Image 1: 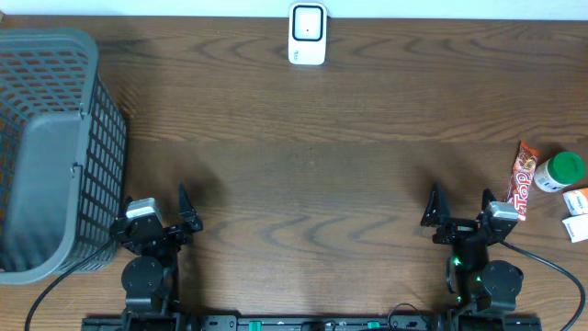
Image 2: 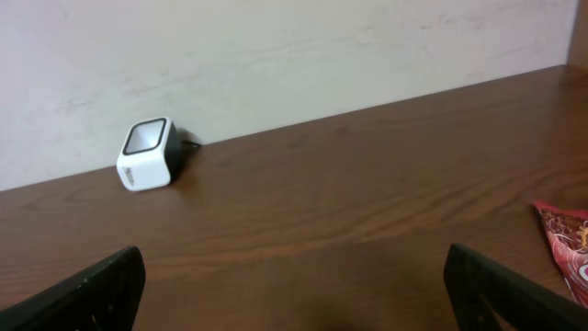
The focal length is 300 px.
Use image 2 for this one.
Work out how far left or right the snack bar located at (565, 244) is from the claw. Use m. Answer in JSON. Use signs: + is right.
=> {"right_m": 0.237}
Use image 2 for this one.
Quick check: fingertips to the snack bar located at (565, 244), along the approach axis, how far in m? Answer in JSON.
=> {"answer_m": 0.135}
